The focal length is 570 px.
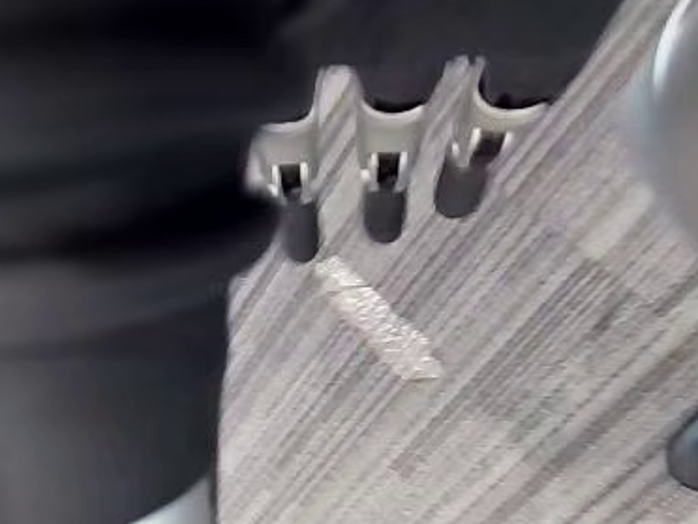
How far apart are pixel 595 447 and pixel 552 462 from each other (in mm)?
43

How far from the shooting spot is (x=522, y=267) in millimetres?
553

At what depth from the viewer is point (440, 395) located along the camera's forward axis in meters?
0.583

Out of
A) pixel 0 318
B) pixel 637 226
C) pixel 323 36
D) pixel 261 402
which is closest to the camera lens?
pixel 0 318

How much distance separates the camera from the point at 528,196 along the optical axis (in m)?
0.548

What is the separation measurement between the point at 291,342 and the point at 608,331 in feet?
1.037

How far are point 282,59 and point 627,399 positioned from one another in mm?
573

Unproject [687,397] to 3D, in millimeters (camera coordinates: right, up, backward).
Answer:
(311, -126, -531)

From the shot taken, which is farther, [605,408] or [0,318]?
[605,408]

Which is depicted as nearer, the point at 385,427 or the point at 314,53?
the point at 314,53

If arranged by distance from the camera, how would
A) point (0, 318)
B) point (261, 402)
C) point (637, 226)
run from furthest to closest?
point (261, 402) > point (637, 226) > point (0, 318)

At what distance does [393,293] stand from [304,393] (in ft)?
0.505

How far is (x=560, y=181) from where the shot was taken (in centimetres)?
54.0

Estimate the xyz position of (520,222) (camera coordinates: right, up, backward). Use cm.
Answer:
(15.8, 3.4, -55.1)

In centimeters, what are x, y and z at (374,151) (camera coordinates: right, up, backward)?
(0.6, 2.8, -15.3)

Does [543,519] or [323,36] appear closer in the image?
[323,36]

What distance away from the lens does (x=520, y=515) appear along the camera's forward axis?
57.8cm

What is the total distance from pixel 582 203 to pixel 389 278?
18.6 cm

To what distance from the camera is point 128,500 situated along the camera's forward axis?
6.0cm

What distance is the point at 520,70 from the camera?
0.100m

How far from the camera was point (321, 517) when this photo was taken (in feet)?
2.098

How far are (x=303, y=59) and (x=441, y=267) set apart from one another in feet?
1.690

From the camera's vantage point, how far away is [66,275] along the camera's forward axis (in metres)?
0.045
